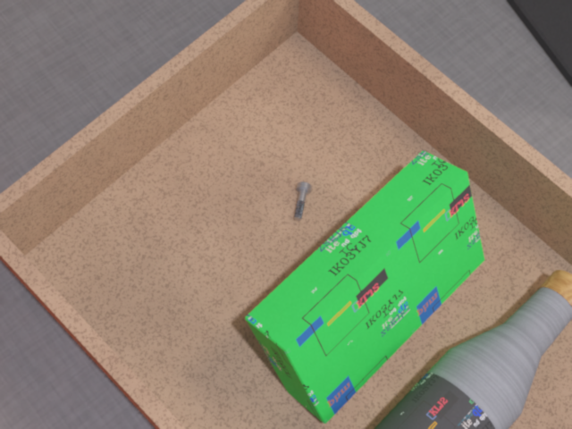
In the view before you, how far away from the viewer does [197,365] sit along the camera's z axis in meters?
0.58

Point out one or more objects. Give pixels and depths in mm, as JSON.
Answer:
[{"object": "bolt", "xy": [301, 198], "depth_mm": 620}]

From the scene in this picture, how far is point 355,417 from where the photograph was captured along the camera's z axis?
1.864 ft

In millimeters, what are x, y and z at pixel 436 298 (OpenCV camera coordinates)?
(102, 56, 575)

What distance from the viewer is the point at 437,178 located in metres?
0.54

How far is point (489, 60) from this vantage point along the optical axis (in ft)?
2.25

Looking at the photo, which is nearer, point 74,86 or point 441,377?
point 441,377

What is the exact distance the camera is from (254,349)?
0.58 m

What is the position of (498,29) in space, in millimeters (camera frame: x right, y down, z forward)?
(174, -152, 697)

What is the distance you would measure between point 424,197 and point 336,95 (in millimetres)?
165

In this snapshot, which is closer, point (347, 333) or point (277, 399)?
point (347, 333)

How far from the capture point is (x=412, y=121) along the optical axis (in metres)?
0.65

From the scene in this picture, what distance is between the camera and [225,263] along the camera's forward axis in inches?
23.93

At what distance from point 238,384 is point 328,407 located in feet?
0.22

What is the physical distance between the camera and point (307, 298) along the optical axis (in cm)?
50.4

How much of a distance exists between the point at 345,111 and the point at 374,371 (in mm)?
208

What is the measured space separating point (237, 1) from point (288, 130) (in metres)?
0.13

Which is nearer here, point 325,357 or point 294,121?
point 325,357
